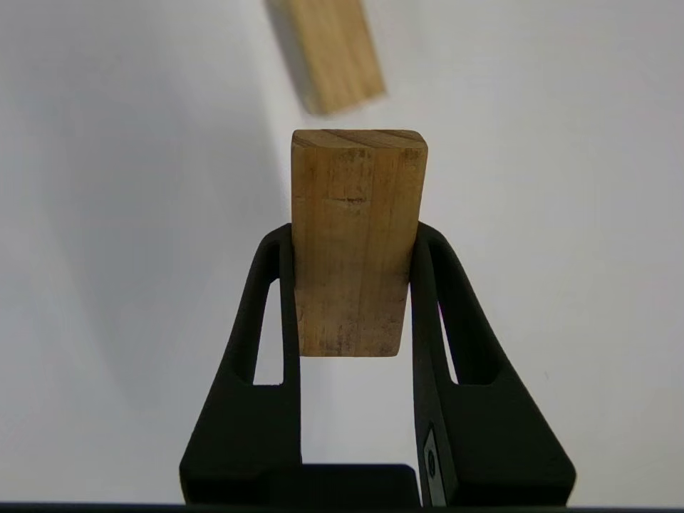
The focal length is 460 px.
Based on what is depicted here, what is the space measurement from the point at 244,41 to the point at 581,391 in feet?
1.205

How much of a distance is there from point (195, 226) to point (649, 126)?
30.6 cm

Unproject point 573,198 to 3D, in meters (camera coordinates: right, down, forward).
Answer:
(0.156, -0.040, 0.327)

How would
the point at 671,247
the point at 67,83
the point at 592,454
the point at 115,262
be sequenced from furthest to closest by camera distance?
the point at 592,454
the point at 671,247
the point at 115,262
the point at 67,83

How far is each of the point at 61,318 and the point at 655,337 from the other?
1.451ft

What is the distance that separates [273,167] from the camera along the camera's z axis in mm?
257

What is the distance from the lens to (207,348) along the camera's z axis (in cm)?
27.9

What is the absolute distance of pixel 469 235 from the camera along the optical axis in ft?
1.020

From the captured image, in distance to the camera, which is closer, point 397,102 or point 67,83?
point 67,83

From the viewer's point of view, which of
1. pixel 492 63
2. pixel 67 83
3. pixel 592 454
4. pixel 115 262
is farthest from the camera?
pixel 592 454

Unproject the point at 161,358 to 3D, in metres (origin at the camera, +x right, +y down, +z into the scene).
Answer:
(-0.111, 0.062, 0.272)

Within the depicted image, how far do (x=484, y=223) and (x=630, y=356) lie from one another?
195mm

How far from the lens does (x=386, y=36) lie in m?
0.254

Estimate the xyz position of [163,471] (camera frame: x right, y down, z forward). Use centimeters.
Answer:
(-12.0, 14.5, 29.8)

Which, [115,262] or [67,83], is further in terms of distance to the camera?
[115,262]

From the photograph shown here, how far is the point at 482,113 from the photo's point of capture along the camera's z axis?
286 mm

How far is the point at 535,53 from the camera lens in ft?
0.934

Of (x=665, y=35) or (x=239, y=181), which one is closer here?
(x=239, y=181)

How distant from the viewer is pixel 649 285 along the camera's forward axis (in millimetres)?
376

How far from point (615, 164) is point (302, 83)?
225mm

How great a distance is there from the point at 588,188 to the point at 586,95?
62mm

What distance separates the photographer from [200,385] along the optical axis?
28.6cm

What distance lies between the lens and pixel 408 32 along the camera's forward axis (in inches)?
10.13
